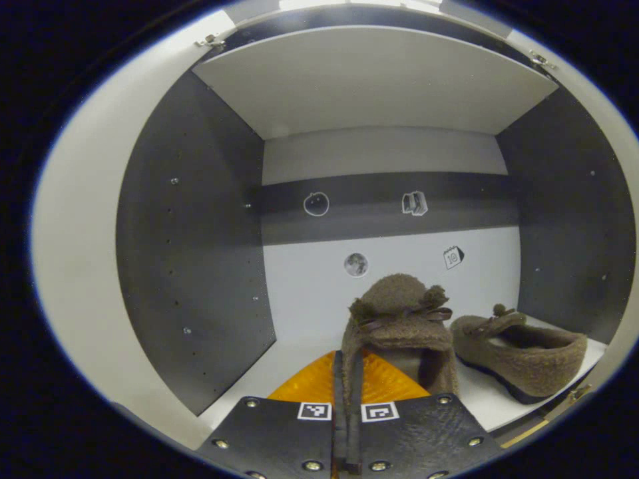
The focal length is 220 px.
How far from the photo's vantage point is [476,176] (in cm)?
32.7

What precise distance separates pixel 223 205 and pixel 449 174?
15.63 inches

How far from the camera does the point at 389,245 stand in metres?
0.360

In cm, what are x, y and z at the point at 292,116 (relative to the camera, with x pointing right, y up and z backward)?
(-5.5, 24.9, -32.1)

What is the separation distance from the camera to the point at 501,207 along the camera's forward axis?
0.316 meters

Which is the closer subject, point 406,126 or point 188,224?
point 188,224

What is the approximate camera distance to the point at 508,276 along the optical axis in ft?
1.025

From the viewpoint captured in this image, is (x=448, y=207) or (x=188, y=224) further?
(x=448, y=207)

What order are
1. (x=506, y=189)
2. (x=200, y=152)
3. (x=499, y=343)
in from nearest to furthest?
(x=499, y=343) → (x=200, y=152) → (x=506, y=189)

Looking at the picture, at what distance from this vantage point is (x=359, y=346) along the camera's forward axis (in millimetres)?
137

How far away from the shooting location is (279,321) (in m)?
0.391

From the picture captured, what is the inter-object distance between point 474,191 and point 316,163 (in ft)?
1.047

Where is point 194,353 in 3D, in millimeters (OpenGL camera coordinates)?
(-130, -127, -157)

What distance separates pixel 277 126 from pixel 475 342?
502 mm

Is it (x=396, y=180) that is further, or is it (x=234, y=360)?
(x=396, y=180)

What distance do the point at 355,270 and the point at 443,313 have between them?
22.9cm

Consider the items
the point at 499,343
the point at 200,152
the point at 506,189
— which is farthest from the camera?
the point at 506,189

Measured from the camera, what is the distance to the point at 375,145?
362 millimetres

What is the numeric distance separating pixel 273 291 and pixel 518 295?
52.4cm

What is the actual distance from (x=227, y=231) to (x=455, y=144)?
0.461 meters

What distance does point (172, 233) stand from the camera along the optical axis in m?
0.164

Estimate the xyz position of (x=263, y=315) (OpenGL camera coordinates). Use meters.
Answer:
(-0.104, -0.155, -0.355)

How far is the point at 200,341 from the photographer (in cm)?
17.3
